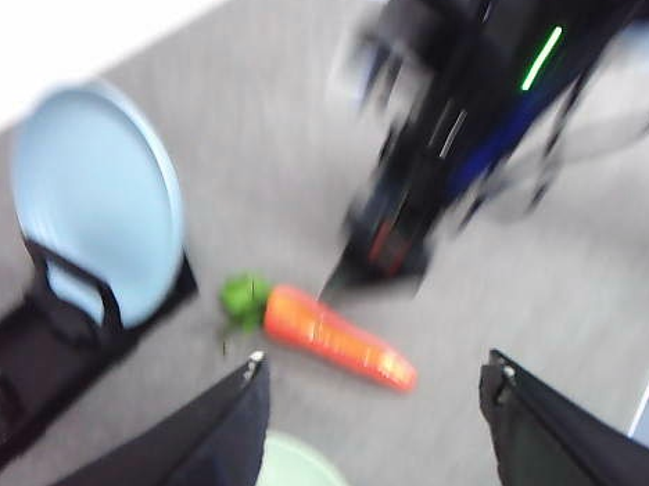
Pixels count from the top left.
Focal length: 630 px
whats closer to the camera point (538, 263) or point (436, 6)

Going with point (436, 6).

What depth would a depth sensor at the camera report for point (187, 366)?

About 54.7 cm.

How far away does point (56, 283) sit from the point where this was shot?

Looks like 59.1 cm.

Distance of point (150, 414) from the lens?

51.7 cm or so.

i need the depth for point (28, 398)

It's roughly 51.8 cm from the lens.

